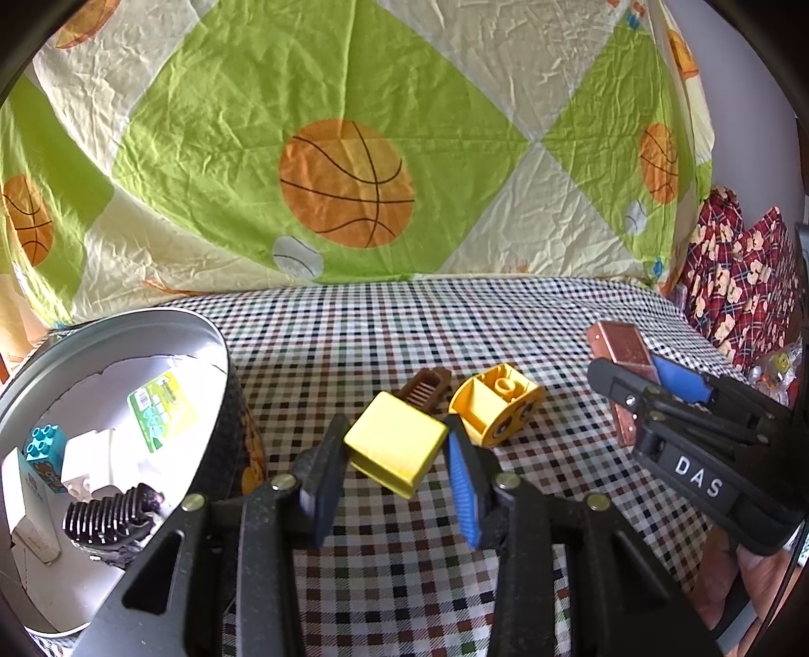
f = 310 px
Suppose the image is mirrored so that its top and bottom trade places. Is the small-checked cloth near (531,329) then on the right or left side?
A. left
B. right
B. right
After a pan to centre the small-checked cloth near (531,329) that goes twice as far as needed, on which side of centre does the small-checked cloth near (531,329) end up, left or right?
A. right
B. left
B. left
